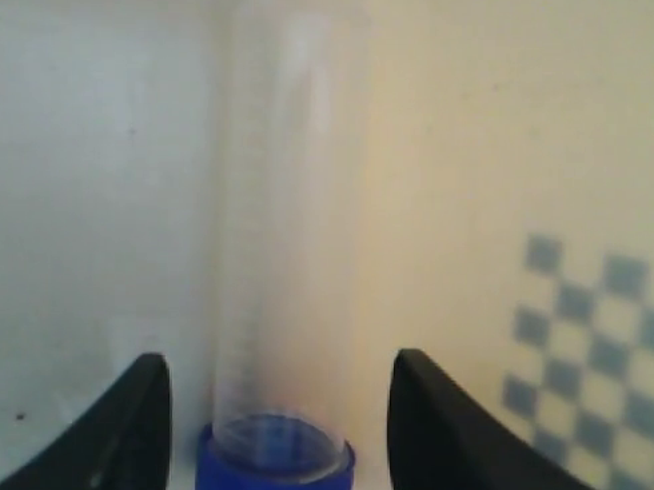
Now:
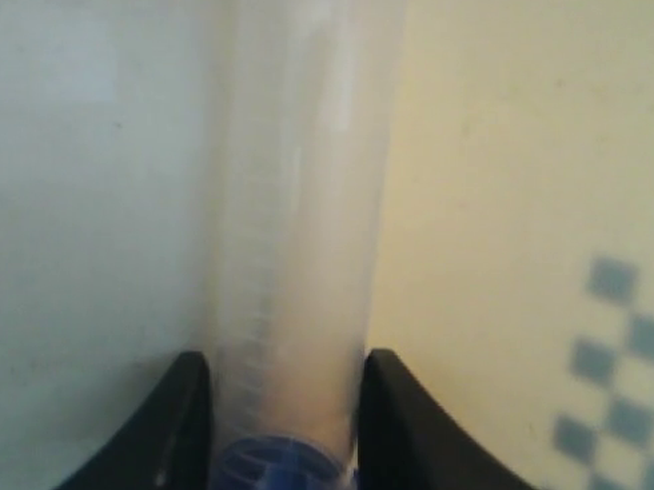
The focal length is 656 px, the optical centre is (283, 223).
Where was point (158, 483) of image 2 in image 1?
on the gripper
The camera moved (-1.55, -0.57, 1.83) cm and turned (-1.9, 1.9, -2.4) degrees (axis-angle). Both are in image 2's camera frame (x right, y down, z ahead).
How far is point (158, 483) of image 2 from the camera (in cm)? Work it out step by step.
Same point in image 1: it moves with the camera, so can't triangulate
Depth ≈ 7.5 cm
